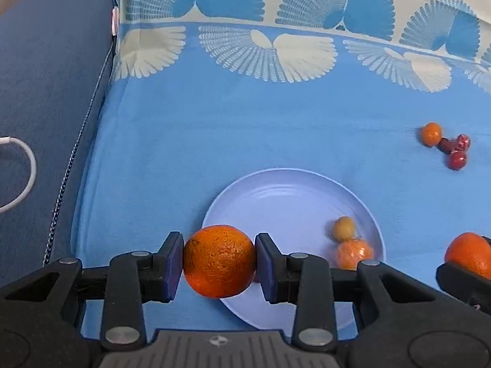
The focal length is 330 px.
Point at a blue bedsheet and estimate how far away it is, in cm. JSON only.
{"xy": [180, 131], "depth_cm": 46.4}
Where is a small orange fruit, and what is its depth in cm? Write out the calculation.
Position in the image: (219, 254)
Opposite edges: (219, 224), (219, 297)
Apparent size = 297 - 224 = 73 px
Actual size ≈ 3.2 cm
Depth = focal length · actual size / apparent size = 330 · 3.2 / 73 = 14.5 cm
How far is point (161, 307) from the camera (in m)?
0.296
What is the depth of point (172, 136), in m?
0.457
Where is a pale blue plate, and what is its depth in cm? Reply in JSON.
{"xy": [295, 205], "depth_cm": 37.6}
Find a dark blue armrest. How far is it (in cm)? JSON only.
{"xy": [38, 72], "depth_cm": 33.0}
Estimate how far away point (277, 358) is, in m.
0.054
